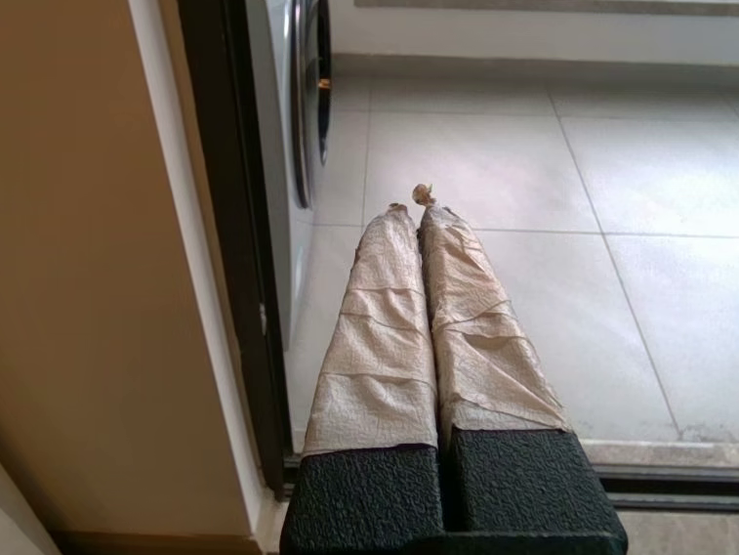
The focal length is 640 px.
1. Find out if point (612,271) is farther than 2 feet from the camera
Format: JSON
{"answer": true}
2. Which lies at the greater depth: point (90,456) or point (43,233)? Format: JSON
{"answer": "point (90,456)"}
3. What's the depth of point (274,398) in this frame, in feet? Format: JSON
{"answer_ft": 3}
